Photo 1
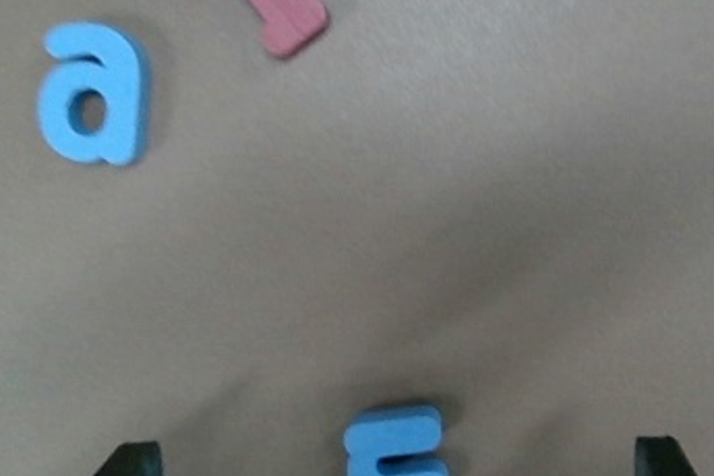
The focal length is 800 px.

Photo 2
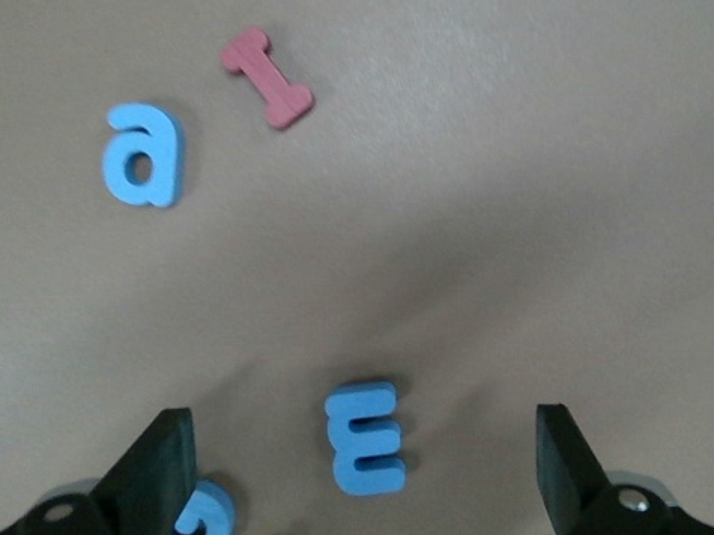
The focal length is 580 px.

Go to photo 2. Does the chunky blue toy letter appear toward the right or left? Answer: left
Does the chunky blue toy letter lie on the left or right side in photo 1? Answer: left
